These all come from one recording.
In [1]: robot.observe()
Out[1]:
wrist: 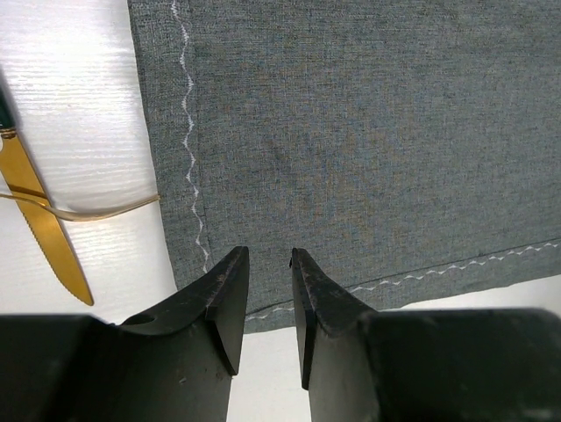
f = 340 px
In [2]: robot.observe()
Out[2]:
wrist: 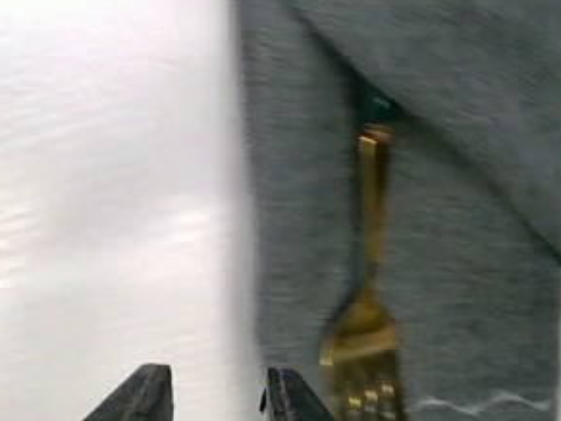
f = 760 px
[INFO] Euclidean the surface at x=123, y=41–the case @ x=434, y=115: 79 mm
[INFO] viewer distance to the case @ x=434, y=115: 182 mm
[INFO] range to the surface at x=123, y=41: 195 mm
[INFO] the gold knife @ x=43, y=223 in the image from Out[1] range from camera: 200 mm
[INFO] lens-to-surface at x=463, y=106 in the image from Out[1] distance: 255 mm
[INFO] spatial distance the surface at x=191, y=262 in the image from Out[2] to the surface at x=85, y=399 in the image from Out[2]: 58 mm
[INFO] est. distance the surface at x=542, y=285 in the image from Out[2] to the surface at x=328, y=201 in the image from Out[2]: 68 mm
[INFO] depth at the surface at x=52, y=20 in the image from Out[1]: 173 mm
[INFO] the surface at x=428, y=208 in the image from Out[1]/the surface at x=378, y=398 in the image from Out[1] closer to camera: the surface at x=378, y=398 in the image from Out[1]
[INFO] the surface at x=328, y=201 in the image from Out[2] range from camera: 197 mm
